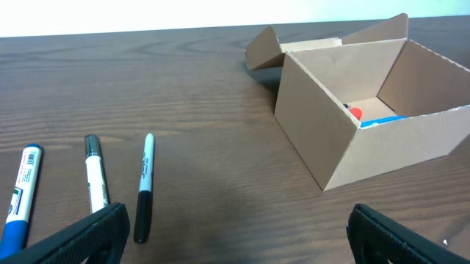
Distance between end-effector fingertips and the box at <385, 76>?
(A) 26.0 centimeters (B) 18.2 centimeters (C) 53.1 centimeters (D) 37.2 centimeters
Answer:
(D) 37.2 centimeters
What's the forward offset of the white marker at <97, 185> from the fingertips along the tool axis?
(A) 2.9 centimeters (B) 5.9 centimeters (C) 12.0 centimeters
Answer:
(C) 12.0 centimeters
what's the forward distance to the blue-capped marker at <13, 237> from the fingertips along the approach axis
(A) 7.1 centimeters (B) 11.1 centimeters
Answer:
(A) 7.1 centimeters
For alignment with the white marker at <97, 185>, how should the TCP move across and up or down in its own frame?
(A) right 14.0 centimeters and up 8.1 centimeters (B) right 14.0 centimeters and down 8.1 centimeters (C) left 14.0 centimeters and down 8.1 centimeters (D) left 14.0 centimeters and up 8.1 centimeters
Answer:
(C) left 14.0 centimeters and down 8.1 centimeters
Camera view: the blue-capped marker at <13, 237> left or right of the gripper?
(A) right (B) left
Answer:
(B) left
